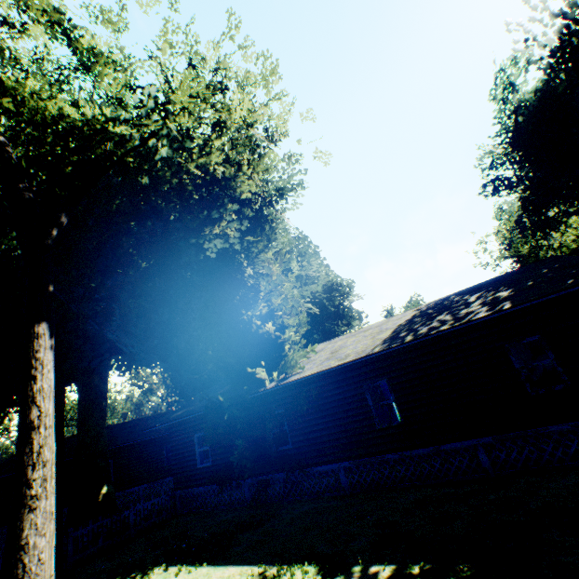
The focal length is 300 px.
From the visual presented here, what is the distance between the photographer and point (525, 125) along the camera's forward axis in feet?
69.5

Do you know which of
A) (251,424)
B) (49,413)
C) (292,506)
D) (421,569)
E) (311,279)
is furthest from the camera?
(311,279)

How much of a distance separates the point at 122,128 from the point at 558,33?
1196 inches

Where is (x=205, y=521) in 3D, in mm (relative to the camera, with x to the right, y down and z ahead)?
(-3653, 10080, 13029)

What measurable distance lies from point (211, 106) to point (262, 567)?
16.9 metres

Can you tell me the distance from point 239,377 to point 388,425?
295 inches

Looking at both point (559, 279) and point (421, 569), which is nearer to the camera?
point (421, 569)

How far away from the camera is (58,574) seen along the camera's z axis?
10169 millimetres

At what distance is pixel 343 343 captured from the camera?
1504 centimetres

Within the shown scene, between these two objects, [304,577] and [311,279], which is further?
[311,279]

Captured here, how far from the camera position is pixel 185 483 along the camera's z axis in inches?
624

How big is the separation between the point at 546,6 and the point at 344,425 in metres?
29.9

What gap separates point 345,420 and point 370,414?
108cm

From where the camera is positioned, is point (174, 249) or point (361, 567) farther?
point (174, 249)

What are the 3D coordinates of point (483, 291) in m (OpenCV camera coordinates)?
(8.08, 0.09, 12.42)

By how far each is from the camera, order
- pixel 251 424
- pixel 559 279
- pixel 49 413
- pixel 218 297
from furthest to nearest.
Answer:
pixel 218 297 > pixel 251 424 > pixel 559 279 > pixel 49 413

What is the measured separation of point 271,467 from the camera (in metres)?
13.3

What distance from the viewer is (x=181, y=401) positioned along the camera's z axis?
98.1 ft

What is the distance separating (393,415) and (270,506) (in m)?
10.1

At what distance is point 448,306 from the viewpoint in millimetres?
12643

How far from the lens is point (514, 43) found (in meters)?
24.0

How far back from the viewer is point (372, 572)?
6.05 metres

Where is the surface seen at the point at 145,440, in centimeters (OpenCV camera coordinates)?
(-1241, 1305, 2582)
